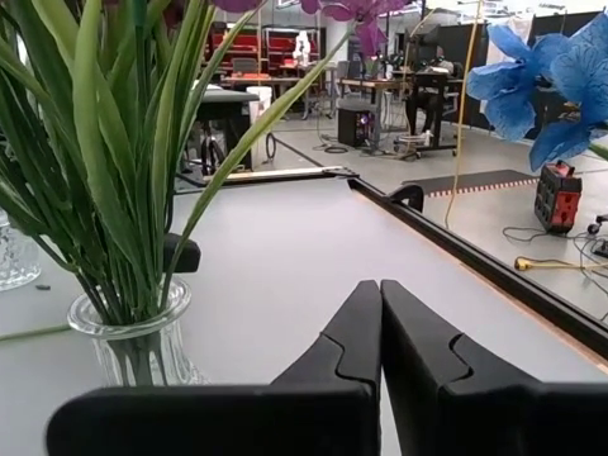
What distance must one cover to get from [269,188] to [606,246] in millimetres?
2772

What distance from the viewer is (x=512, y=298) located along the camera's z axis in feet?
1.42

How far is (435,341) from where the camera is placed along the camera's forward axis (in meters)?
0.07

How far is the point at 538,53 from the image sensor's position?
89 mm

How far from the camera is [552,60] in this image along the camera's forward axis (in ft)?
0.29

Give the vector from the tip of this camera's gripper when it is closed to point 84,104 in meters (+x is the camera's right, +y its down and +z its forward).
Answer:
(-0.086, -0.057, 0.021)

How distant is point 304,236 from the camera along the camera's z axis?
0.59 metres

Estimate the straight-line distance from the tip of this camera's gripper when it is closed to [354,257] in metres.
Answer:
0.42

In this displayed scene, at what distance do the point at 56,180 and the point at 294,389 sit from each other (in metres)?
0.16

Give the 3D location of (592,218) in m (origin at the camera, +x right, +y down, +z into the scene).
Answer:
(2.224, -0.074, 2.958)

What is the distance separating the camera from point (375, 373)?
61mm

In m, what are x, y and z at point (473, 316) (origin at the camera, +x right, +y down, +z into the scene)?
(0.173, 0.090, 0.404)

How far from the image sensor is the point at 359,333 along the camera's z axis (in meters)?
0.07

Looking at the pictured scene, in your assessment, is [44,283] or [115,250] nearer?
[115,250]

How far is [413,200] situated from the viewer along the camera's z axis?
2.372 feet

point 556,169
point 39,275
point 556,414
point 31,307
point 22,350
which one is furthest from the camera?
point 556,169

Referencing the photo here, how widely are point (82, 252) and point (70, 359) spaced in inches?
9.13

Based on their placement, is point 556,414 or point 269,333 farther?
point 269,333

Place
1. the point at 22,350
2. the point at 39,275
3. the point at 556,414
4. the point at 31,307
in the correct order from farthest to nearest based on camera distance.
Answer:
the point at 39,275, the point at 31,307, the point at 22,350, the point at 556,414

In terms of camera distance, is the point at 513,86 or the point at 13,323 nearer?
the point at 513,86

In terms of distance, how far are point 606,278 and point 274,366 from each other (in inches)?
102.70

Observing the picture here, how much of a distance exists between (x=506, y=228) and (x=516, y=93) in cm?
318.7

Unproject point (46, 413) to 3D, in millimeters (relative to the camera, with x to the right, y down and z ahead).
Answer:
(-181, 131, 303)

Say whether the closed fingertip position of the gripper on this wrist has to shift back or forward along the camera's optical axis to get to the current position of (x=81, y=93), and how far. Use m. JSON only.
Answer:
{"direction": "forward", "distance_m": 0.020}

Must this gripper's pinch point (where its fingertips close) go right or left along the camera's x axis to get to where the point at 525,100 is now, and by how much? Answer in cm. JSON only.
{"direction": "right", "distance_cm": 3.2}

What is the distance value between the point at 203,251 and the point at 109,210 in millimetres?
410

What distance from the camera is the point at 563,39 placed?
0.287 feet
